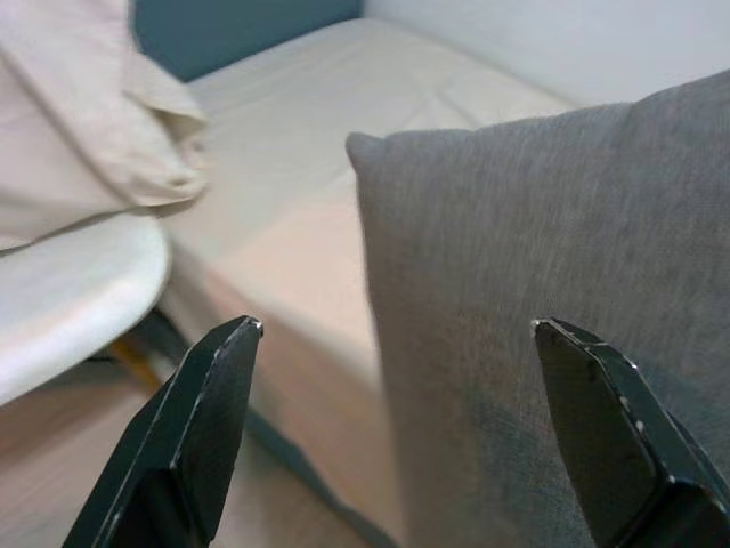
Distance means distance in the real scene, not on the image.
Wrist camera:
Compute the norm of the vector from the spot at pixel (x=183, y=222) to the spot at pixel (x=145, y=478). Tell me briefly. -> Looks like 57.9 cm.
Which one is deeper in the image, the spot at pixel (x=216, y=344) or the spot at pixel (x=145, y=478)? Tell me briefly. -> Looks like the spot at pixel (x=216, y=344).
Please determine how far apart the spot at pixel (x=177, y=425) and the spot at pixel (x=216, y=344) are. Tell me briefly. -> Looks like 2.0 cm.
